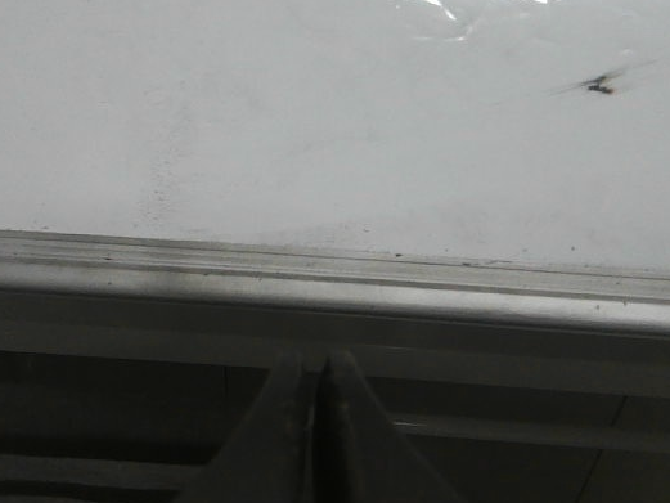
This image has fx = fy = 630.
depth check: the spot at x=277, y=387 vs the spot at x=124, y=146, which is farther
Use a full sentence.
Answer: Ranking the spot at x=277, y=387 and the spot at x=124, y=146 by depth, the farther comes out as the spot at x=124, y=146.
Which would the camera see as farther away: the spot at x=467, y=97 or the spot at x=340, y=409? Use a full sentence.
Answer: Between the spot at x=467, y=97 and the spot at x=340, y=409, the more distant from the lens is the spot at x=467, y=97.
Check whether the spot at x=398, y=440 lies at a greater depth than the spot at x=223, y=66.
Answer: No.
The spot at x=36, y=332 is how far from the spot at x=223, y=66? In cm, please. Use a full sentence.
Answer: Between the spot at x=223, y=66 and the spot at x=36, y=332, the distance is 10.7 centimetres.
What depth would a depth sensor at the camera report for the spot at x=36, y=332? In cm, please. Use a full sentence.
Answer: The depth of the spot at x=36, y=332 is 20.7 centimetres.
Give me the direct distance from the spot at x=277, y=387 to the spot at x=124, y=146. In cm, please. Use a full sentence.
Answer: The Euclidean distance from the spot at x=277, y=387 to the spot at x=124, y=146 measures 14.0 centimetres.
